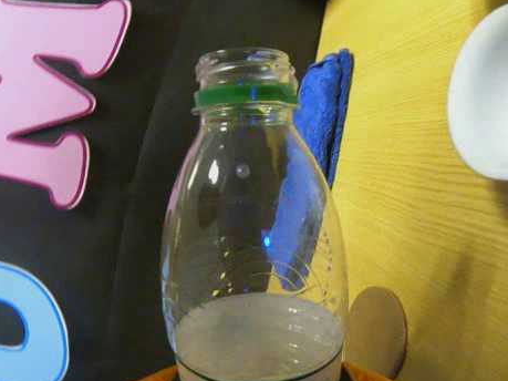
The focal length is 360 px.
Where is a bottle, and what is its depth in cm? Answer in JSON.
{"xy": [254, 248], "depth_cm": 9.2}
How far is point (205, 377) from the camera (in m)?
0.097
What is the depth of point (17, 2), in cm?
38.0
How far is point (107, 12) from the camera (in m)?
0.441
